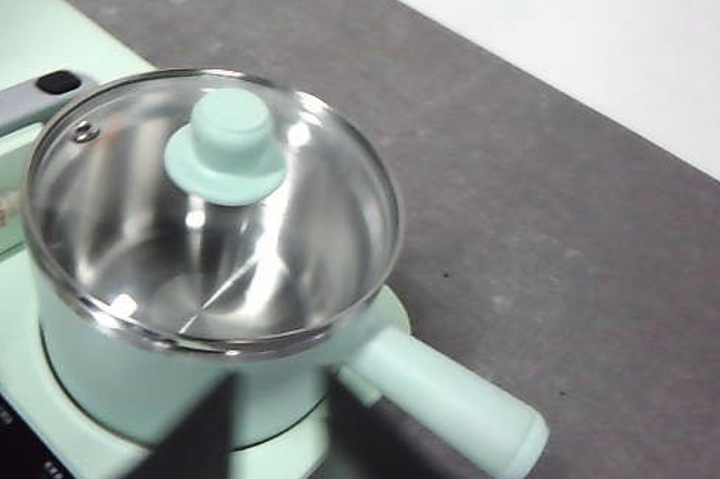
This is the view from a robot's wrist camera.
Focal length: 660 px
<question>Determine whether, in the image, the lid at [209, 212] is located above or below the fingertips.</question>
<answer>Above</answer>
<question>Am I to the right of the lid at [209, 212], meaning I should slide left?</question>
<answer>Yes</answer>
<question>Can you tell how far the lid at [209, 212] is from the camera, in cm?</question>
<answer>~25.9 cm</answer>
